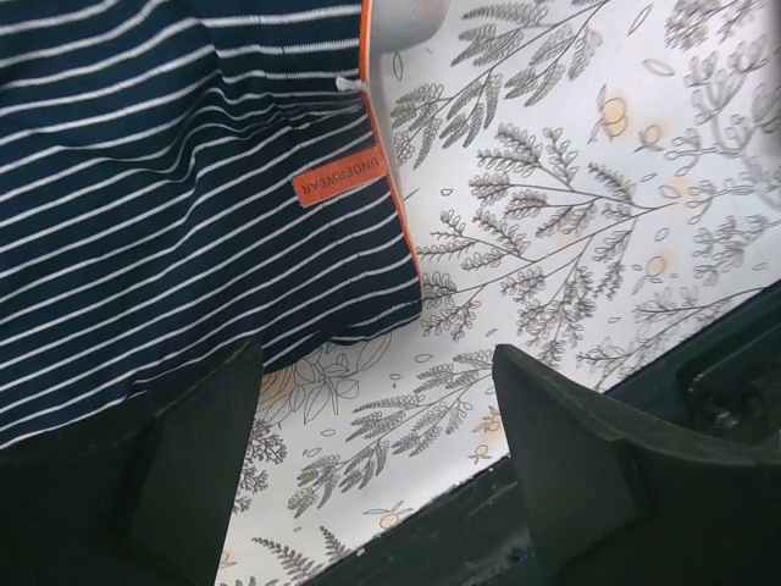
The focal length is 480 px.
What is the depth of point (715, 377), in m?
0.228
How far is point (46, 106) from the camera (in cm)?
12.3
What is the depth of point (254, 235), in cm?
14.8
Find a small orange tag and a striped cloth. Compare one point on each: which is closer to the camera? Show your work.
Small orange tag: at (321, 183), depth ~ 15.0 cm
Striped cloth: at (161, 121), depth ~ 12.2 cm
Comparison: 12.2 < 15.0
Closer: striped cloth
